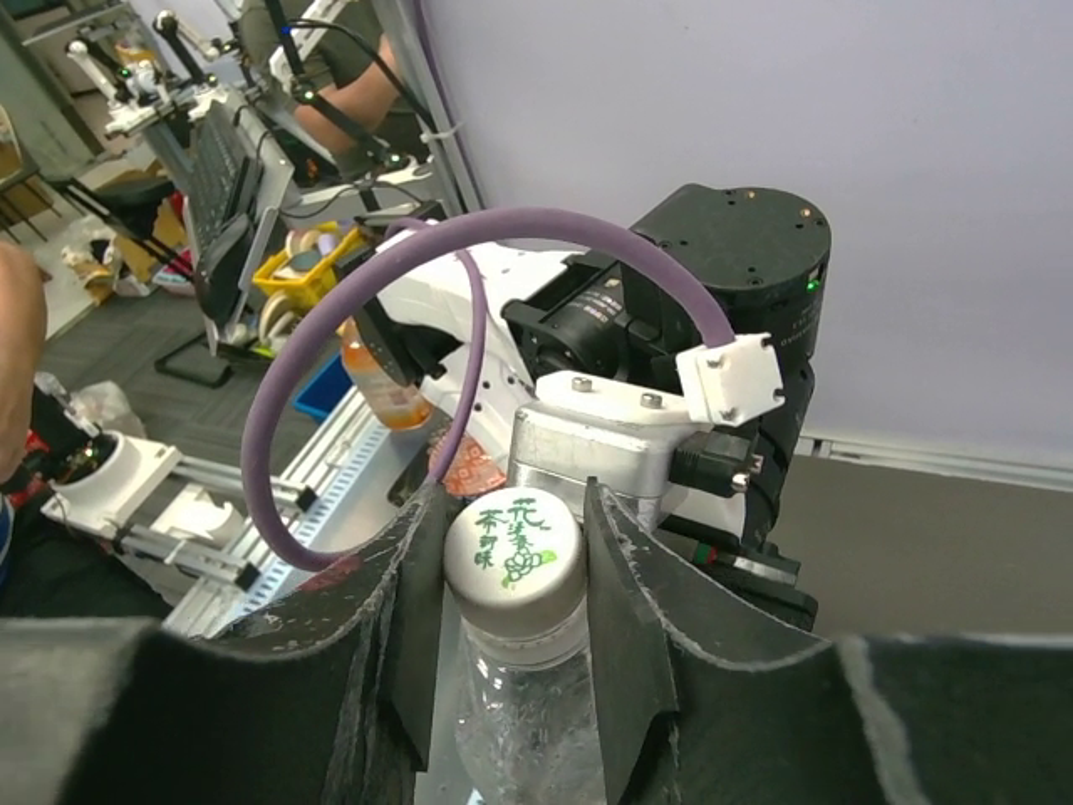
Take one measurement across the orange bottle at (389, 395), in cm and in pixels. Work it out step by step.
True size ≈ 15.1 cm
Endpoints: (340, 343), (418, 425)
Size in pixels = √((418 - 340)² + (425 - 343)²) = 113 px
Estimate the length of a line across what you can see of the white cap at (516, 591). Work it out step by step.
True size ≈ 3.3 cm
Endpoints: (511, 488), (519, 649)
Size in pixels = √((519 - 511)² + (649 - 488)²) = 161 px
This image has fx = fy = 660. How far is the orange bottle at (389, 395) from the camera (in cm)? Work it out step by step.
Distance from the camera = focal length · true size / size in pixels = 660 · 15.1 / 113 = 88.2 cm
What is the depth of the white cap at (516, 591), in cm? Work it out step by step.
Distance from the camera = focal length · true size / size in pixels = 660 · 3.3 / 161 = 13.5 cm
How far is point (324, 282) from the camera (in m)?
2.624
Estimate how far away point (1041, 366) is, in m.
0.604
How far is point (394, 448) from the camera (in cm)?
89.3
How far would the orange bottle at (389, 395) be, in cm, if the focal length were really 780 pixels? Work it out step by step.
Distance from the camera = focal length · true size / size in pixels = 780 · 15.1 / 113 = 104.2 cm
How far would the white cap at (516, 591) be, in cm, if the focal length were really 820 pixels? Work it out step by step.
Distance from the camera = focal length · true size / size in pixels = 820 · 3.3 / 161 = 16.8 cm
